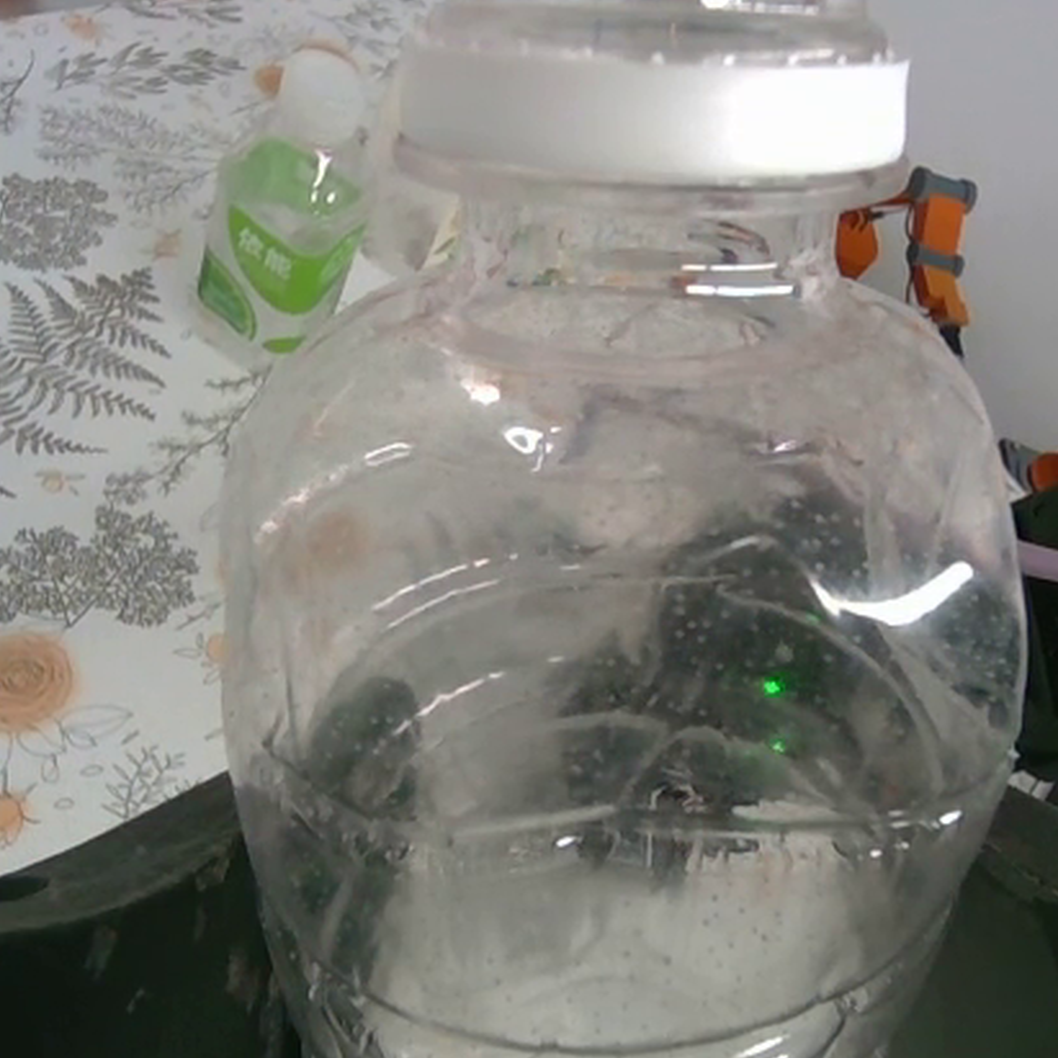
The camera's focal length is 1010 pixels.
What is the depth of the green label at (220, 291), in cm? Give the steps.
Real size ≈ 3.3 cm
Endpoints: (202, 273), (253, 324)
Size in pixels = √((253 − 202)² + (324 − 273)²) = 72 px
Depth = focal length × real size ÷ size in pixels = 1010 × 3.3 ÷ 72 = 46.3 cm
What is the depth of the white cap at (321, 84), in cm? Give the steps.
Real size ≈ 3.6 cm
Endpoints: (321, 50), (321, 145)
Size in pixels = 145 − 50 = 95 px
Depth = focal length × real size ÷ size in pixels = 1010 × 3.6 ÷ 95 = 38.3 cm
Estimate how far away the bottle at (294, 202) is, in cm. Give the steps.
Real size ≈ 6.0 cm
Endpoints: (219, 187), (363, 217)
Size in pixels = √((363 − 219)² + (217 − 187)²) = 147 px
Depth = focal length × real size ÷ size in pixels = 1010 × 6.0 ÷ 147 = 41.2 cm
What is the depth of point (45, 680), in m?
0.400
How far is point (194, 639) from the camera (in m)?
0.435
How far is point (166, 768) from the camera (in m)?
0.407
